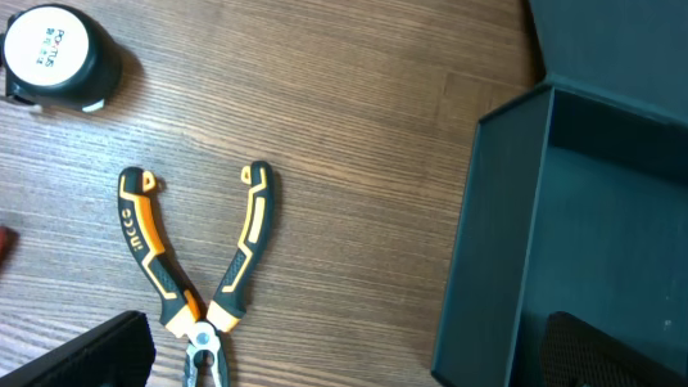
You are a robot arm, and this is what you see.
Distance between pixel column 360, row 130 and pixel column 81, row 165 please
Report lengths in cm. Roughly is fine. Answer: 18 cm
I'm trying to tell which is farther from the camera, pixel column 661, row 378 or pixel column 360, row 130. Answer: pixel column 360, row 130
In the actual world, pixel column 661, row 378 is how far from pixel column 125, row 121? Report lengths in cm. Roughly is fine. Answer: 28 cm
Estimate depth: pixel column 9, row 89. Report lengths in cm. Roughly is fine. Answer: 23 cm
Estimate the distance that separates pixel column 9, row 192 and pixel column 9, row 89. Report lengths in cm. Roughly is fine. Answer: 6 cm
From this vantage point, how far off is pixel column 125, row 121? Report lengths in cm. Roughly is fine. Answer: 26 cm
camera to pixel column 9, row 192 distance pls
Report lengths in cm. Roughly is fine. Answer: 25 cm
